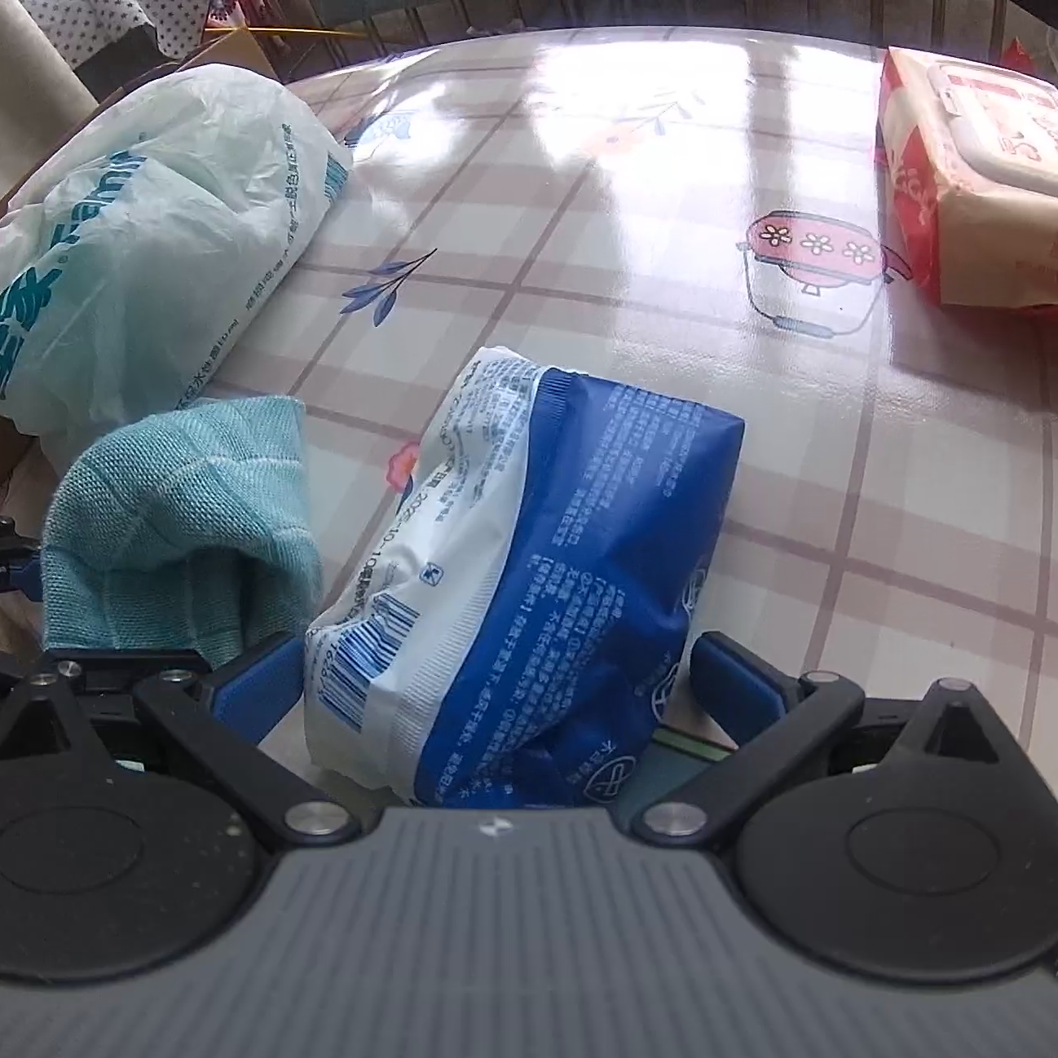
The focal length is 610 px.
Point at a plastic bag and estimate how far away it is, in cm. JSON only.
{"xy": [497, 653], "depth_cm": 12.2}
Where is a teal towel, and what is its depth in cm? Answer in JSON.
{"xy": [176, 535], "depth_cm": 17.1}
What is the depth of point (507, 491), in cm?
13.9
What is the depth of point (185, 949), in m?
0.04
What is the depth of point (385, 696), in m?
0.12
